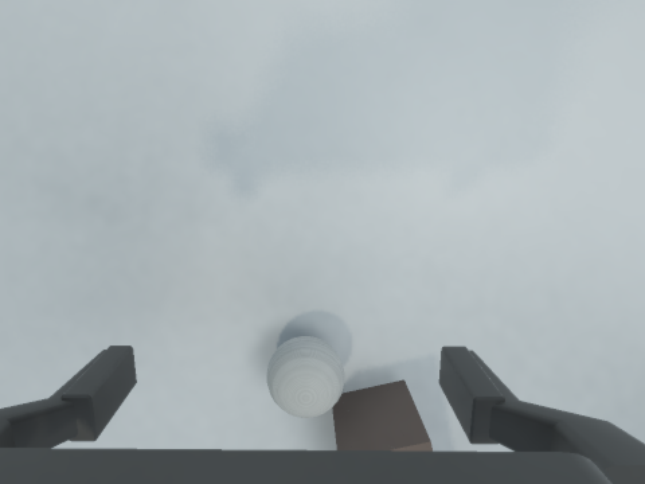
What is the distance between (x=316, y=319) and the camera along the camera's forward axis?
9.32 inches

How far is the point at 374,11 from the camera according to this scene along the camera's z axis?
20.4 cm

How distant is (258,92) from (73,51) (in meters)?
0.090

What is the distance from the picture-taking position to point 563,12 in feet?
0.683

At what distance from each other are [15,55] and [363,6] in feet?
0.549

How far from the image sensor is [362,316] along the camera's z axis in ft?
0.779

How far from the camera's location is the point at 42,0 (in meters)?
0.196

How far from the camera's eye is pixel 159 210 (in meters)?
0.220

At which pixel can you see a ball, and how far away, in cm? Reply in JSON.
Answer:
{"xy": [305, 377], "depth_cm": 20.3}

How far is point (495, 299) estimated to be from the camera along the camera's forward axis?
23.8cm

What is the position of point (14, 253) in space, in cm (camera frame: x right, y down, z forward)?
(-16.3, 0.6, 22.1)

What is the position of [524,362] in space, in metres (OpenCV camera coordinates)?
(0.112, 0.067, 0.248)

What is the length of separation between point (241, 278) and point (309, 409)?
74 mm

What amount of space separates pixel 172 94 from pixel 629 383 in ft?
0.954

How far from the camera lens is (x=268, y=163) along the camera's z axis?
217 mm
